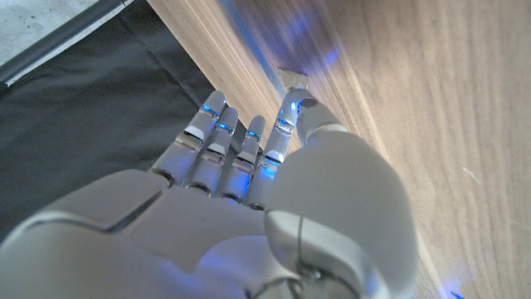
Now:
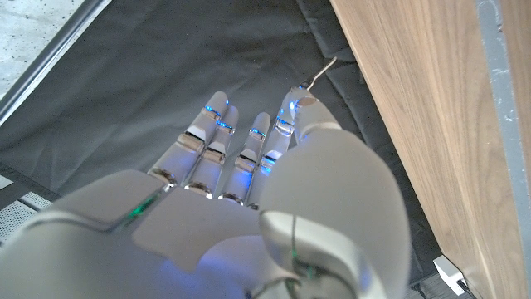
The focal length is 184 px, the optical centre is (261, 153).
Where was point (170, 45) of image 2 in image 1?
[51, 165]
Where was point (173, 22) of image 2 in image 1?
[56, 141]
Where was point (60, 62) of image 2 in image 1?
out of view
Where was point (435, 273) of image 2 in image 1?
out of view
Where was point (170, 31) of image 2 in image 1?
[51, 150]
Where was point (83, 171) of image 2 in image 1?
out of view
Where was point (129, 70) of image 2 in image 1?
out of view
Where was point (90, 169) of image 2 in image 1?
out of view
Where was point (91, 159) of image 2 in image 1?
out of view
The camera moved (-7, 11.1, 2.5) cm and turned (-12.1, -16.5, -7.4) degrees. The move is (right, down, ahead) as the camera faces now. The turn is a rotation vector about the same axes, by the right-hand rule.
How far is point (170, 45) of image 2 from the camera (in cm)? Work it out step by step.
Match in image 1: (51, 165)
Lens distortion: small, but non-square pixels can throw off triangulation
Depth by eye ≈ 38.9 cm
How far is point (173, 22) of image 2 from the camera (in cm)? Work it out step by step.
Match in image 1: (56, 141)
Lens distortion: small, but non-square pixels can throw off triangulation
Depth by eye ≈ 37.9 cm
